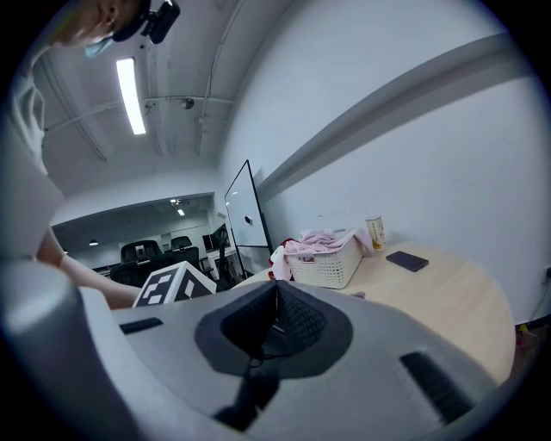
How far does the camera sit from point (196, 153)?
2.698 meters

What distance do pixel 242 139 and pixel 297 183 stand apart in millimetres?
1056

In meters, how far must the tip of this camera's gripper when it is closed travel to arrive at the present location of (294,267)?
0.417

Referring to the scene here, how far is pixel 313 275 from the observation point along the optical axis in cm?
42.8

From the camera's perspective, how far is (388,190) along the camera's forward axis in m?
0.531

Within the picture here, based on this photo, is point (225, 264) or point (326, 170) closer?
point (326, 170)

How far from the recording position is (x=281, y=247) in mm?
692

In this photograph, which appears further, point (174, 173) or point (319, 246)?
point (174, 173)

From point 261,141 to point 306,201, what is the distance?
29.71 inches

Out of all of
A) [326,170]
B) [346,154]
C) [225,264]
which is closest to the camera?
[346,154]

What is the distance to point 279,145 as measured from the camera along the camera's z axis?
0.980m

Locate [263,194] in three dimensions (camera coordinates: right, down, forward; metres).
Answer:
(-0.173, -0.301, 1.611)

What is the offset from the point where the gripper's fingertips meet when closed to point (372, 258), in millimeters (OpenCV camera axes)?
(422, 124, 370)

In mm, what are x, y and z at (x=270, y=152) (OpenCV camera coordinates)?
(-54, -588, 1098)

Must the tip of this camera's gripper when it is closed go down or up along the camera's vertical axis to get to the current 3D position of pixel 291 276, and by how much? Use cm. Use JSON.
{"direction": "down", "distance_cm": 19.3}

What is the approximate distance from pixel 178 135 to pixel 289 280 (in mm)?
3251

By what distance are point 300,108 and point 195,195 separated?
8.963 feet

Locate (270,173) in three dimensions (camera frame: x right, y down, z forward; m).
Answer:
(-0.055, -0.412, 1.162)

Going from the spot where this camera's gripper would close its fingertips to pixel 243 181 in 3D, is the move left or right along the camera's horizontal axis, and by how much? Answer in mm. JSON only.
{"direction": "left", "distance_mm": 362}

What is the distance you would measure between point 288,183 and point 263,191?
486mm

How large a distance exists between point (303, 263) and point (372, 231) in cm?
38.0

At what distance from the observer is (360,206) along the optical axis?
68.7cm

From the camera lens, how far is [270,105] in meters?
0.949

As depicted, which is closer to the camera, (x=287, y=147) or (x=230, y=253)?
(x=287, y=147)

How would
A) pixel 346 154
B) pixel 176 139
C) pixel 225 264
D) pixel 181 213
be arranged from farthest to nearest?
pixel 181 213 → pixel 176 139 → pixel 225 264 → pixel 346 154

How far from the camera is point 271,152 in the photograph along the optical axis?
1.082 m

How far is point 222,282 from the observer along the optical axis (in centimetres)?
132.7
